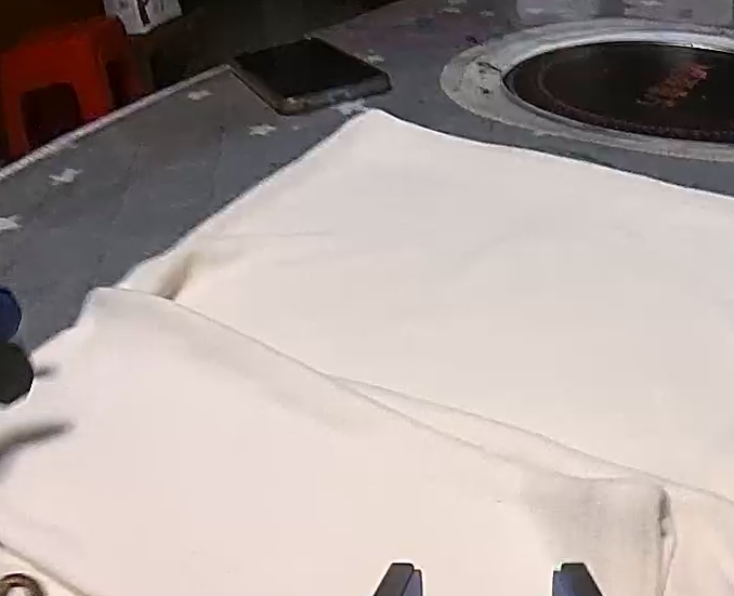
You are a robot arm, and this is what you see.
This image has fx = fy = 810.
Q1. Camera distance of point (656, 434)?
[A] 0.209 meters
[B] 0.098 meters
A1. [A]

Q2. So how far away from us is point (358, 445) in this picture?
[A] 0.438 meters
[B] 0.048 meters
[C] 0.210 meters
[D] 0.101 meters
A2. [C]

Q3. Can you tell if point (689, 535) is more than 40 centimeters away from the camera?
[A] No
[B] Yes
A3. [A]

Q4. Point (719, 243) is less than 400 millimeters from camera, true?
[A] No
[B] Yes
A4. [B]

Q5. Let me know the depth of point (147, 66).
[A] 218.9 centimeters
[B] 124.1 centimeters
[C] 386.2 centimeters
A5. [A]

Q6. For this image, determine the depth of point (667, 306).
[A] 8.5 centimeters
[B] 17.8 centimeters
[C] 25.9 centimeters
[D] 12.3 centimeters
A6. [C]

